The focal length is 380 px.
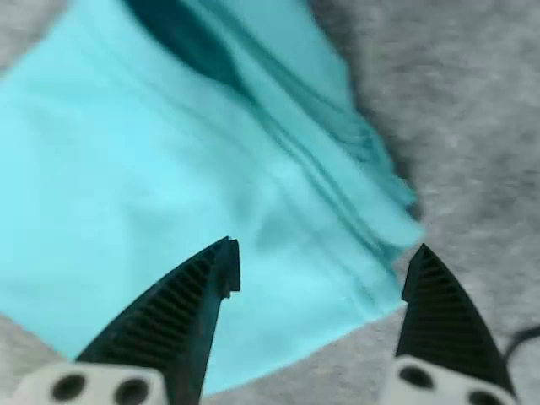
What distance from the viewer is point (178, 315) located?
0.094 metres

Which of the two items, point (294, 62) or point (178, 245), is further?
point (178, 245)

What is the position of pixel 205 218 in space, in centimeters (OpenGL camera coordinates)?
(-2.5, -1.0, -16.2)

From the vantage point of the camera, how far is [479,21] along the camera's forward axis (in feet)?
0.394

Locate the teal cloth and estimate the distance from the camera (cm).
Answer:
(153,186), 16.0 cm

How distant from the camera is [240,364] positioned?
20.0cm

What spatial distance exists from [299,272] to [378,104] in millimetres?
78

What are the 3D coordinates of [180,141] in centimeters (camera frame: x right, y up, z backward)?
(-3.2, 2.1, -14.7)

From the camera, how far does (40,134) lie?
0.158 m

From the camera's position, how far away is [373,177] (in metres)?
0.143

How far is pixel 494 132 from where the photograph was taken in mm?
139

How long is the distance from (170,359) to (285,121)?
0.286 ft

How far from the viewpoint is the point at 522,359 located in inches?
6.76

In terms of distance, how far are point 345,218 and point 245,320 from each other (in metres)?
0.075

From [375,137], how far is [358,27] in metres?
0.037

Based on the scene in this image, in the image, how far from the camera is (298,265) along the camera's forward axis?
0.167 meters

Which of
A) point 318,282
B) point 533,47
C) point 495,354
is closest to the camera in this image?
point 495,354

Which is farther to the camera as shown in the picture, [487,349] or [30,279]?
[30,279]
